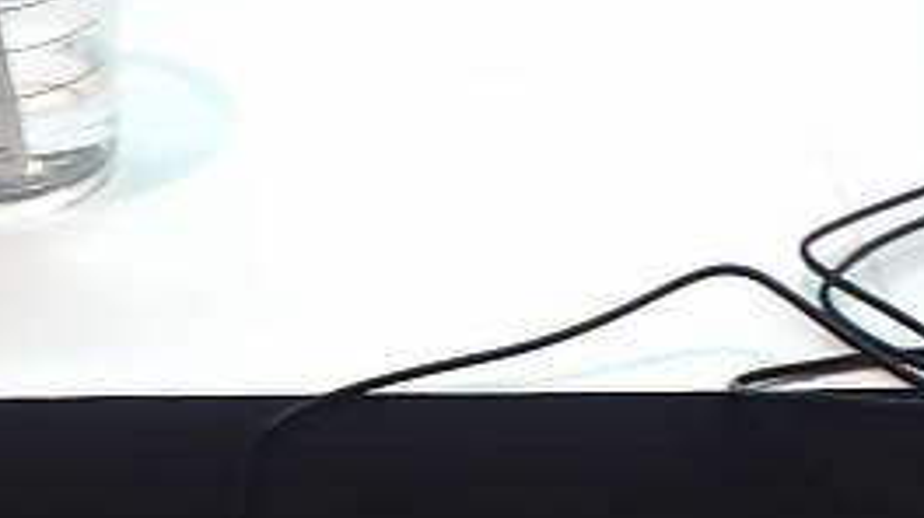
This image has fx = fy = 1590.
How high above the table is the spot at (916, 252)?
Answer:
0 inches
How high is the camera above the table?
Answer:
9 inches
